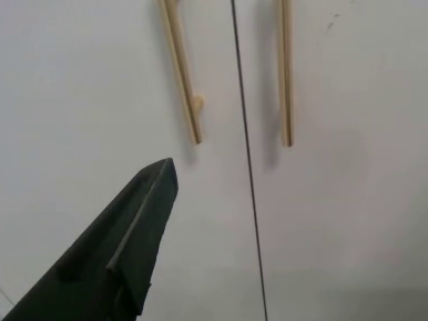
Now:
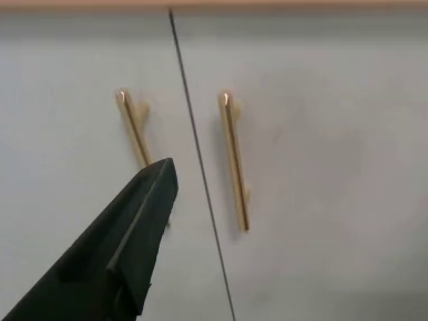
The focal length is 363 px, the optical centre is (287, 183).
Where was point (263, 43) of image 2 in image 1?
out of view
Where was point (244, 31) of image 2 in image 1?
out of view
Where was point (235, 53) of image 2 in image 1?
out of view
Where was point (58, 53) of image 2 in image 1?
out of view
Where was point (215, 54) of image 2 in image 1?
out of view
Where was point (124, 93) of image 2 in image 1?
out of view
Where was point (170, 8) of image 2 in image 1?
out of view
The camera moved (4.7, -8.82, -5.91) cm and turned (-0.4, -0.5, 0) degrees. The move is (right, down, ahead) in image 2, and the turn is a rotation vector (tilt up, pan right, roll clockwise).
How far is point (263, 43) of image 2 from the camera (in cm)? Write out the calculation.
In image 1: out of view, so can't triangulate
Depth by eye: about 25.3 cm
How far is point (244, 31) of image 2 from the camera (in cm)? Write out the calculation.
In image 1: out of view, so can't triangulate
Depth by eye: about 24.8 cm
